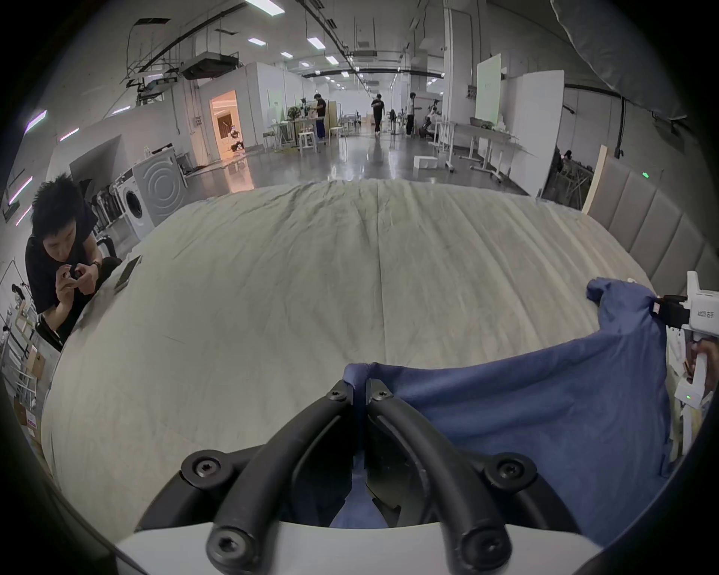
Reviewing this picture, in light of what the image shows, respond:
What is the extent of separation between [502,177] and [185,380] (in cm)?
382.7

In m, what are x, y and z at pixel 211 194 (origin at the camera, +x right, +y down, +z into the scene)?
(-2.352, -1.498, 2.638)

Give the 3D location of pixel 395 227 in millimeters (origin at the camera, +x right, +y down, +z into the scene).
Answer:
(71, -122, 413)

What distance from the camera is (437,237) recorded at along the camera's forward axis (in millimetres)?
385

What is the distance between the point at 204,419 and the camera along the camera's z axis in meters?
0.160

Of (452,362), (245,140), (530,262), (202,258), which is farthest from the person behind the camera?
(245,140)

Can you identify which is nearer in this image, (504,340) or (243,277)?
(504,340)

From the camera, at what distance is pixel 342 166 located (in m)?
2.826

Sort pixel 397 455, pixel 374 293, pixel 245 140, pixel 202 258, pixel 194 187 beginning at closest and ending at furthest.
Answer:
pixel 397 455 → pixel 374 293 → pixel 202 258 → pixel 194 187 → pixel 245 140

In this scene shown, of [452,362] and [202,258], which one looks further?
[202,258]

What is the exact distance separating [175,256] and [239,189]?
9.496ft

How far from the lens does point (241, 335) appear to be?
0.788 feet

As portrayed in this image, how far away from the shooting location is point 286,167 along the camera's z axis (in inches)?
121.05

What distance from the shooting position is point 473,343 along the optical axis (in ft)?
0.737

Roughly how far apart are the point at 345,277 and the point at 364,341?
0.363ft

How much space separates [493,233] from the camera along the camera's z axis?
40.4 centimetres

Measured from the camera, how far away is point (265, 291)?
0.967 feet

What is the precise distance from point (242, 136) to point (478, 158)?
20.841 ft

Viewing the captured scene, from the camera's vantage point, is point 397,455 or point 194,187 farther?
point 194,187

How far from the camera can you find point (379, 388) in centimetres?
9.3

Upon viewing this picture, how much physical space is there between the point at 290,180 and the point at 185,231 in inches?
95.89

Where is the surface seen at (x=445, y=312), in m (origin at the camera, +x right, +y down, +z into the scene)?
(0.110, 0.031, 0.259)

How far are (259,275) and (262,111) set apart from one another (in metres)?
6.824
